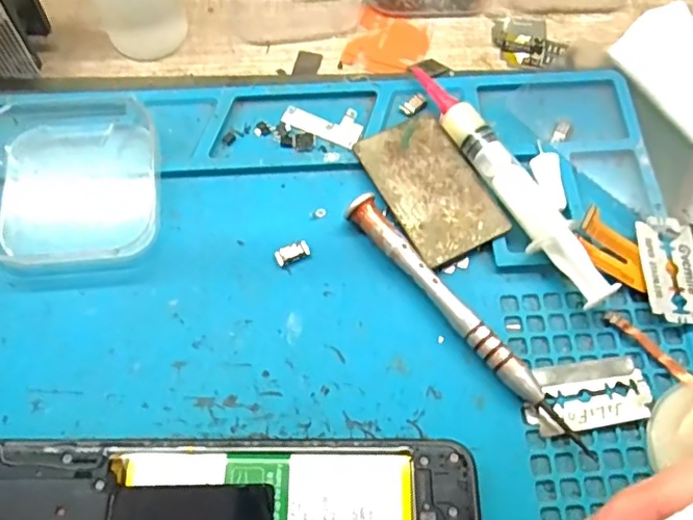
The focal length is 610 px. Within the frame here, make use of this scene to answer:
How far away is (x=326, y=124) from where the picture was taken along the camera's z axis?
0.835 feet

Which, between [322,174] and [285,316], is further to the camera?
[322,174]

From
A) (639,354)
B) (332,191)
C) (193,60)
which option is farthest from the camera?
(193,60)

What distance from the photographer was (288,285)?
0.22m

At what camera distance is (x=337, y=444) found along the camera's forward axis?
19.4 centimetres

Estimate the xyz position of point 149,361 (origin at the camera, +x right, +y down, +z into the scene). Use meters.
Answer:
(-0.069, 0.035, 0.213)

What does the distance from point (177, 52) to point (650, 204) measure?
21.0cm

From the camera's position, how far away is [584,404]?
0.21 meters

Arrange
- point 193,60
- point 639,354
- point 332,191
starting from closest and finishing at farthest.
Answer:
point 639,354
point 332,191
point 193,60

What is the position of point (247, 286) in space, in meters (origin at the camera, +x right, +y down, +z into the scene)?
(-0.037, 0.010, 0.224)

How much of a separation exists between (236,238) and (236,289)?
2.1 cm

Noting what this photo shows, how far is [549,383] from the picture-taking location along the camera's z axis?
0.21 meters

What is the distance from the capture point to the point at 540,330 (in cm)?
21.9

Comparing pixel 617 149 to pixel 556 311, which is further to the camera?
pixel 617 149

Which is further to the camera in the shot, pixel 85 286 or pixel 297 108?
pixel 297 108

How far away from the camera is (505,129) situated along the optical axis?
25.5cm

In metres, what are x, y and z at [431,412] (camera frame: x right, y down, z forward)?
(0.029, 0.051, 0.206)

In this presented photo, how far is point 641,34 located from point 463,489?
0.22 m

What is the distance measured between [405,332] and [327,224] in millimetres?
51

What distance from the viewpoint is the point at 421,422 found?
204 millimetres

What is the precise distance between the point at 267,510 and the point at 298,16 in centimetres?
21.5

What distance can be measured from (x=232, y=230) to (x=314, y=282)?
3.8cm

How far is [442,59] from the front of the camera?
0.906ft
